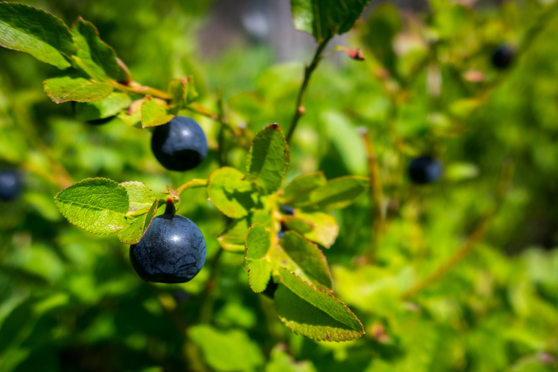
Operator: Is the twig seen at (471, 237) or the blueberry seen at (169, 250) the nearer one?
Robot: The blueberry is closest.
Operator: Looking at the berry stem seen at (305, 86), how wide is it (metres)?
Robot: About 0.001 meters, judging by the image.
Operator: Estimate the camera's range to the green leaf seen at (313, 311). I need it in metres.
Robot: 0.050 meters, roughly.
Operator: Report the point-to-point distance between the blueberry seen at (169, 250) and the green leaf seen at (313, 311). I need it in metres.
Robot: Straight line: 0.017 meters.
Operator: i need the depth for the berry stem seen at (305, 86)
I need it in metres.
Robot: About 0.058 meters.
